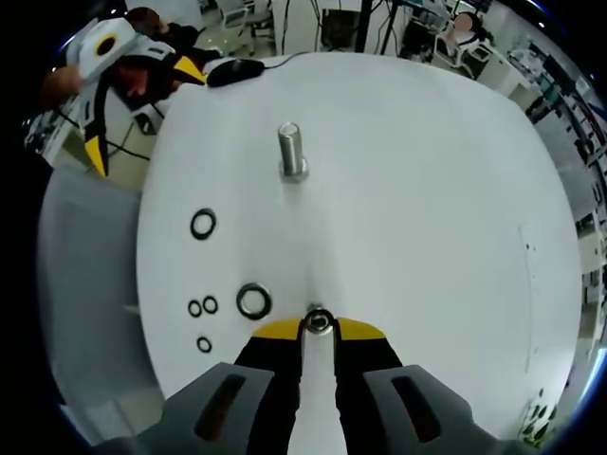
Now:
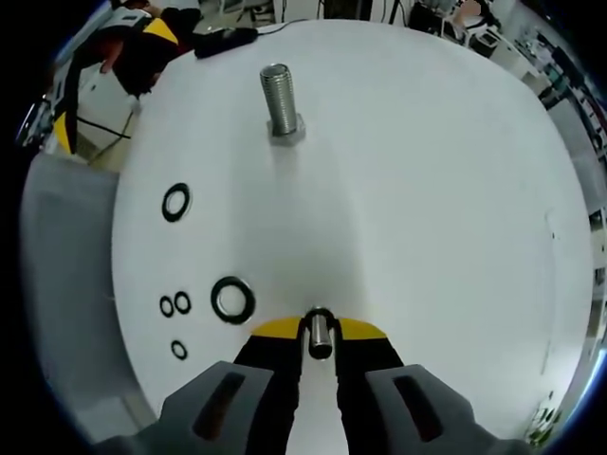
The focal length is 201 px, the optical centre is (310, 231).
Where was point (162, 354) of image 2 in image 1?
[188, 349]
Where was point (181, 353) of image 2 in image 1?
[206, 347]
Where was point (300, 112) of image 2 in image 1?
[305, 155]
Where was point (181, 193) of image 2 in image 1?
[208, 217]
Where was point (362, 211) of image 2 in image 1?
[351, 235]
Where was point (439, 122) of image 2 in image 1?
[419, 156]
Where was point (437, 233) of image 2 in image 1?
[410, 250]
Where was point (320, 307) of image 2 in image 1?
[320, 308]
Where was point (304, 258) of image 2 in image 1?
[309, 269]
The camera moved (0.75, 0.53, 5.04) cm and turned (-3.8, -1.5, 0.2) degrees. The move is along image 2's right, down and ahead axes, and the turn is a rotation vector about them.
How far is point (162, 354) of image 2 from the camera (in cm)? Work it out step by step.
Same point in image 1: (188, 349)
Lens distortion: too large to triangulate
Depth by eye ≈ 12.1 cm
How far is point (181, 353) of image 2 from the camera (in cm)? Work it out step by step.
Same point in image 1: (206, 347)
Lens distortion: too large to triangulate
Depth by eye ≈ 12.2 cm
